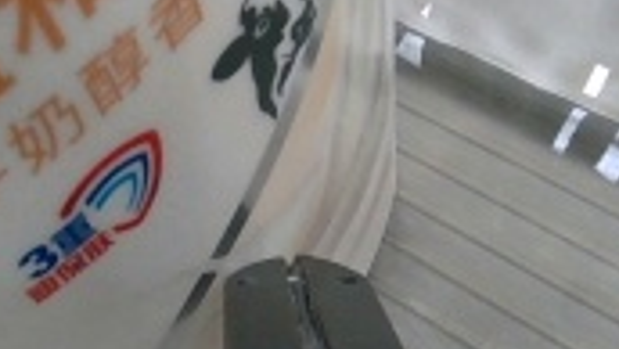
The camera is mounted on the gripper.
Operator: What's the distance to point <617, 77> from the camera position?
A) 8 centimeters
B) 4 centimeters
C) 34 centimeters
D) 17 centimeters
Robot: D)
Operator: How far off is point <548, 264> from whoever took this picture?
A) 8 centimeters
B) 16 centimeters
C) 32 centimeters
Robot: B)
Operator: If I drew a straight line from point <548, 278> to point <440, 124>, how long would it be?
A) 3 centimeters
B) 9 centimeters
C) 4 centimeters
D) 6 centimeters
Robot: C)
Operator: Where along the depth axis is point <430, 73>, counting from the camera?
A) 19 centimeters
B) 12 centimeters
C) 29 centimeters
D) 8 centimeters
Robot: A)
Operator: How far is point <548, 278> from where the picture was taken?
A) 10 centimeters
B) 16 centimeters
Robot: B)
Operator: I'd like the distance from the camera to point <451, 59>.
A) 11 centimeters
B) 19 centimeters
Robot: B)
